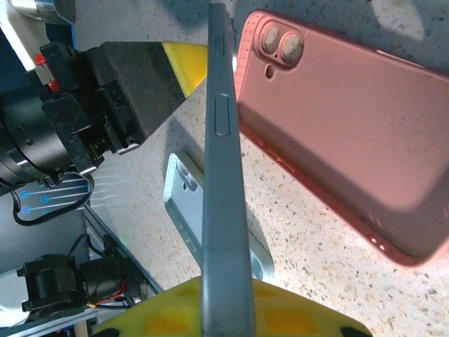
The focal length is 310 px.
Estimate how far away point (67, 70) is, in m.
0.154
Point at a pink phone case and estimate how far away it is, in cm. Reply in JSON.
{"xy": [374, 129], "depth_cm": 14.1}
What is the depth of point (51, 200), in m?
0.728
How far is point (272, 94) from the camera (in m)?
0.191
